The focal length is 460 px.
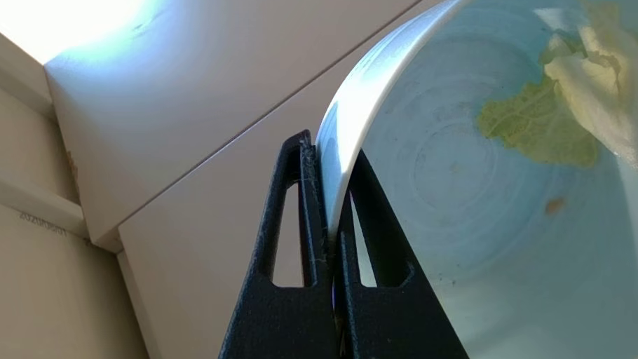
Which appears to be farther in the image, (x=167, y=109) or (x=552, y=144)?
(x=167, y=109)

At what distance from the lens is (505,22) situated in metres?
0.156

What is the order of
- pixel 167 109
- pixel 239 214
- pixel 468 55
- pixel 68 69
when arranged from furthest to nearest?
pixel 68 69
pixel 167 109
pixel 239 214
pixel 468 55

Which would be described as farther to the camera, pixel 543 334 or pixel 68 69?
pixel 68 69

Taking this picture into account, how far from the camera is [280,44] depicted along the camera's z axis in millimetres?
510

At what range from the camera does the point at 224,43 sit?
538mm

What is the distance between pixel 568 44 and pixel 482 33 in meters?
0.029

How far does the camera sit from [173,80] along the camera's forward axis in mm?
536

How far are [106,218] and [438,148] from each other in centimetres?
40.4

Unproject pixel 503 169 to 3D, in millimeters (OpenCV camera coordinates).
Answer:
(73, -4, 189)

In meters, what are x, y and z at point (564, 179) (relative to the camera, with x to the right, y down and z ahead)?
(0.100, 0.000, 0.196)

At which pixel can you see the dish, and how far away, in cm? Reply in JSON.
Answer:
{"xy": [532, 248], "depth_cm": 19.7}

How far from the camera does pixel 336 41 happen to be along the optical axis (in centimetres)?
48.8

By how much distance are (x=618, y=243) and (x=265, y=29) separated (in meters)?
0.435

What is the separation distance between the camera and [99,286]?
1.530ft

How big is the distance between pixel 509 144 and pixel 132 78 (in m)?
0.502

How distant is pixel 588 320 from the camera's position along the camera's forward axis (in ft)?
0.597

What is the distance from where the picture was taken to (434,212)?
18.7 centimetres

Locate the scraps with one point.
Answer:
(595, 101)
